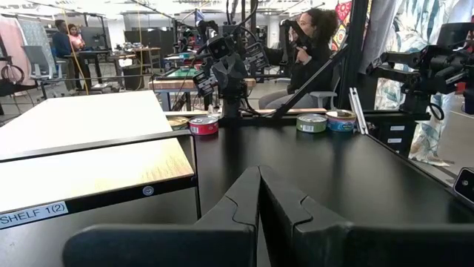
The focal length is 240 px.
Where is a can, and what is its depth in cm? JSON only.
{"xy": [309, 122], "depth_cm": 68.7}
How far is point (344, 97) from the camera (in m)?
0.762
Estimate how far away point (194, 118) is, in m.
0.754
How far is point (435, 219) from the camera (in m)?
0.349
